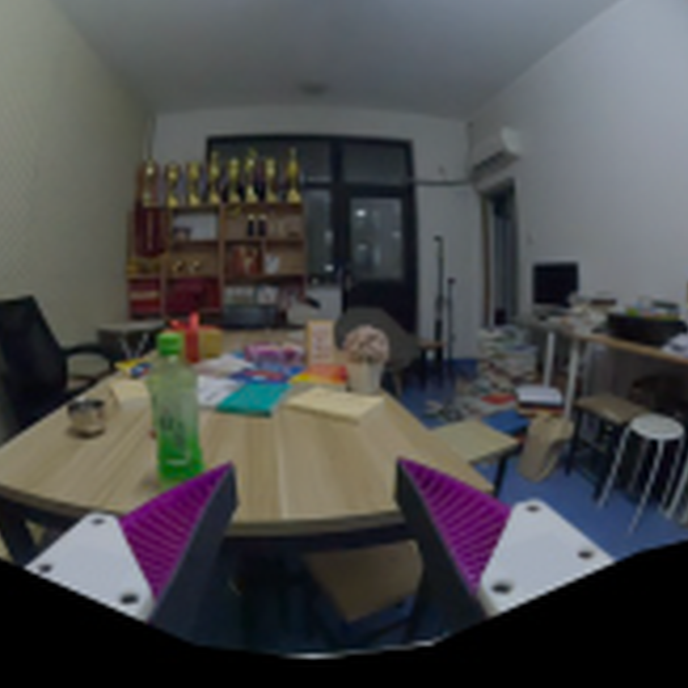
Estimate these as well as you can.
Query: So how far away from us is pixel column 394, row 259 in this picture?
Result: I'd say 392 centimeters.
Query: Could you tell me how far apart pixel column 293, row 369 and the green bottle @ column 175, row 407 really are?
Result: 72 centimeters or so.
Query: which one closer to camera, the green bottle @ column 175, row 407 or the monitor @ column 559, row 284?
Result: The green bottle is closer to the camera.
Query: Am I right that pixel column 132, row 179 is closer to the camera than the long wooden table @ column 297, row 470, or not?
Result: nope
